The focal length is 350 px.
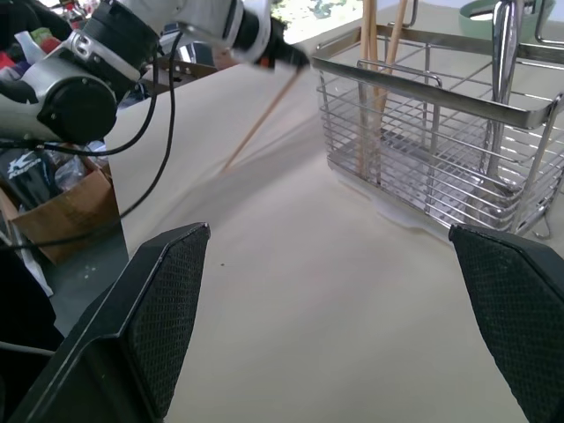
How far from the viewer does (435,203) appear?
300 mm

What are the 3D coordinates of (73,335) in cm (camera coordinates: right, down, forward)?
(-3.3, 2.0, 5.6)

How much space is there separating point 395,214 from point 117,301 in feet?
1.014

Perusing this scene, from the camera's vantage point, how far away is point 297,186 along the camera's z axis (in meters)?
0.410

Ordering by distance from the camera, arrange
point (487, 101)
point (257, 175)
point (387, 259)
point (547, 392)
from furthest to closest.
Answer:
point (257, 175) > point (387, 259) > point (487, 101) > point (547, 392)

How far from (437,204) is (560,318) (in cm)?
25.6

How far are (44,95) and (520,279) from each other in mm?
345

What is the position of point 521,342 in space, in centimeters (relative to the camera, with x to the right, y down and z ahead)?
(5.0, 2.7, 7.1)

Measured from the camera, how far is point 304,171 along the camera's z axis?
43.0 centimetres

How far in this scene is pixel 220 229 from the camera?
38.0 cm

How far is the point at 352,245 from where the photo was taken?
0.326 m

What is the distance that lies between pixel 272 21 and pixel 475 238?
1.155 feet

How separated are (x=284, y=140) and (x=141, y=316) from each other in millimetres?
446

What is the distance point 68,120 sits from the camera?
0.300m

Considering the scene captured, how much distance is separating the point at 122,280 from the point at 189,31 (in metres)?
0.338

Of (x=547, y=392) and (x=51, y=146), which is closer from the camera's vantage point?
(x=547, y=392)

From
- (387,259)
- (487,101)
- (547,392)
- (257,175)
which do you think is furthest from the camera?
(257,175)

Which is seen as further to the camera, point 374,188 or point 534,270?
point 374,188

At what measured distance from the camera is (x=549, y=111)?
0.603 ft

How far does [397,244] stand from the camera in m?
0.315

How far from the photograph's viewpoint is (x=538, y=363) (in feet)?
0.215

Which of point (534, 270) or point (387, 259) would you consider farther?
point (387, 259)

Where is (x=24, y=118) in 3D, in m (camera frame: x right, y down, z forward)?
(-0.213, -0.079, 0.289)
